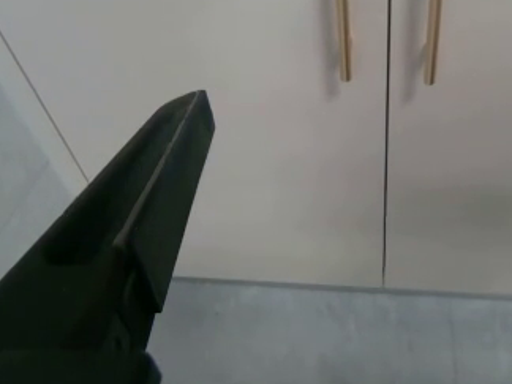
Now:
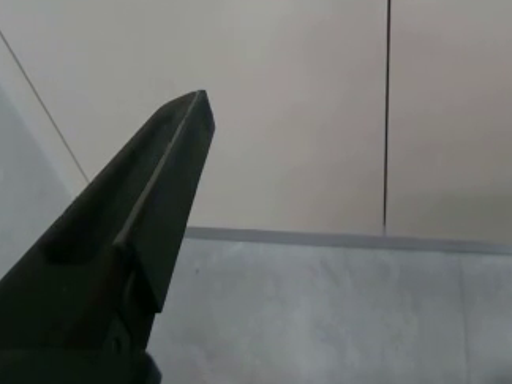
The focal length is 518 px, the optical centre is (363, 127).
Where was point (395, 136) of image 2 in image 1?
[393, 213]
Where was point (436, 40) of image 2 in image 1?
[427, 145]
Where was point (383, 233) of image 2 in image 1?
[382, 284]
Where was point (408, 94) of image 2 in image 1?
[403, 183]
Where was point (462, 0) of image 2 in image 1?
[448, 117]
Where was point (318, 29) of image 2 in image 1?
[327, 136]
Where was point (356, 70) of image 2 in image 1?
[359, 165]
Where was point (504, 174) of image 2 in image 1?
[488, 242]
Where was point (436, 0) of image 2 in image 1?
[426, 117]
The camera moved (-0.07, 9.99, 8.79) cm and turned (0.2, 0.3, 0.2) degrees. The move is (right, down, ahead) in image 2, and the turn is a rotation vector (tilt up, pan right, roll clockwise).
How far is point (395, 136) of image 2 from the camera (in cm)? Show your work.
Match in image 1: (393, 213)
Lens distortion: small
With the camera's turn undone = (393, 213) rotated by (-0.2, -0.3, -0.2) degrees = (391, 215)
Shift in y = 215 - 136 = 79 px
Pixels from centre = 215 - 127 = 88 px
Depth = (focal length · move down - pixels from centre · move ahead) / shift = (518 · 9.99 - 88 · 8.79) / 79 = (5174.82 - 773.52) / 79 = 4401.3 / 79 = 55.7 cm
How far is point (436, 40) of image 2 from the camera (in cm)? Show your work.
Match in image 1: (427, 145)
Lens distortion: small
With the camera's turn undone = (427, 145) rotated by (-0.2, -0.3, -0.2) degrees = (424, 147)
Shift in y = 147 - 40 = 107 px
Pixels from centre = 147 - 127 = 20 px
Depth = (focal length · move down - pixels from centre · move ahead) / shift = (518 · 9.99 - 20 · 8.79) / 107 = (5174.82 - 175.8) / 107 = 4999.02 / 107 = 46.7 cm
